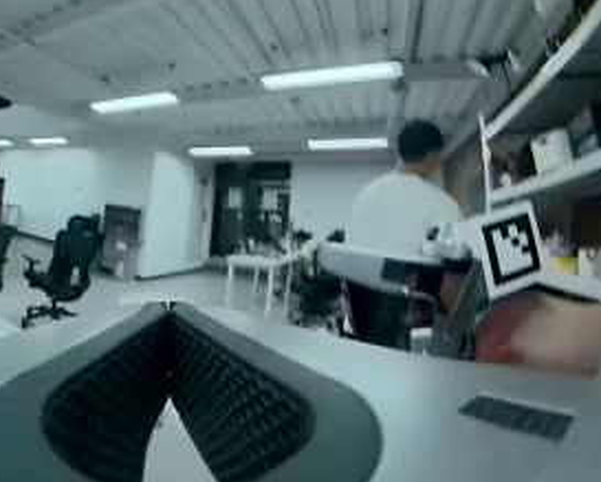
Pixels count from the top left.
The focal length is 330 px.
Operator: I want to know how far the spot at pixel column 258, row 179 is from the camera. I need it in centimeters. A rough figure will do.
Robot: roughly 666 cm
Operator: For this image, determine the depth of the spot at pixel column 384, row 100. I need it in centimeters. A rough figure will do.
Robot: roughly 456 cm
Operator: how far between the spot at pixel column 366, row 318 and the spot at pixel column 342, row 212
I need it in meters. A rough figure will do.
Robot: roughly 6.53 m
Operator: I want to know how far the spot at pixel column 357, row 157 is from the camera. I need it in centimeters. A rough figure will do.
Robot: roughly 671 cm
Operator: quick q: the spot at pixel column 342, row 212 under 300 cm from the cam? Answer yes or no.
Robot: no
